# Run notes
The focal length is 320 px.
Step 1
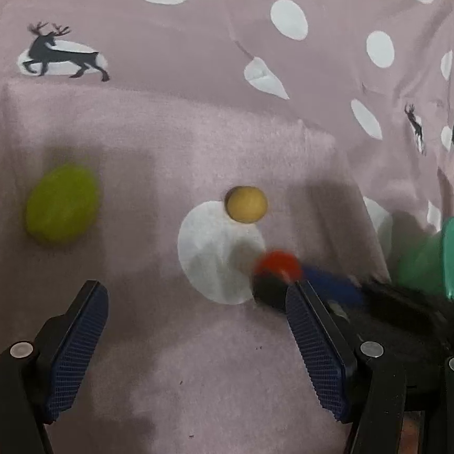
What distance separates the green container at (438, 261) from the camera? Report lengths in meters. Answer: About 0.204 metres from the camera.
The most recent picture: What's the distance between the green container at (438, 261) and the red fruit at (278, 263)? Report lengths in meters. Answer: Approximately 0.151 metres.
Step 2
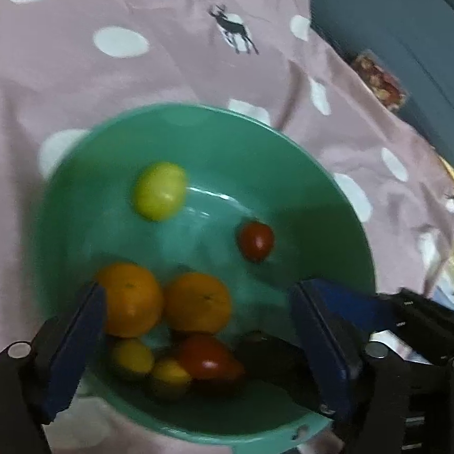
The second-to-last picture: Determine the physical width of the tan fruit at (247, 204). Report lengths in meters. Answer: Probably around 0.030 metres.
